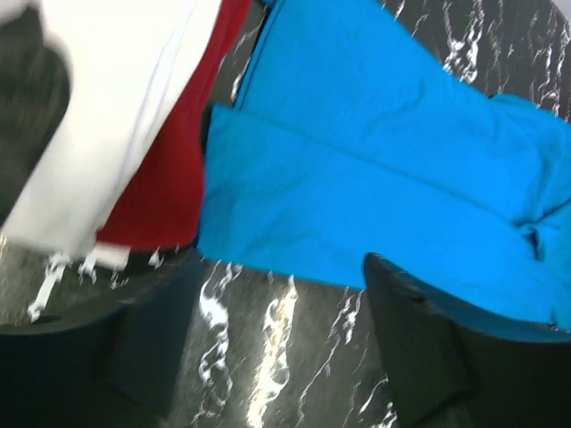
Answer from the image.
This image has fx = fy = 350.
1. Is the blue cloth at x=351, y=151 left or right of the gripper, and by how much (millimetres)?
I'd say 57 millimetres to the right.
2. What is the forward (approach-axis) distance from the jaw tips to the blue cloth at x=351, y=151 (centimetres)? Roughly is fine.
The blue cloth at x=351, y=151 is 16 centimetres ahead.
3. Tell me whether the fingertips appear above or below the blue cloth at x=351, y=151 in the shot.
In the shot, the fingertips are below the blue cloth at x=351, y=151.
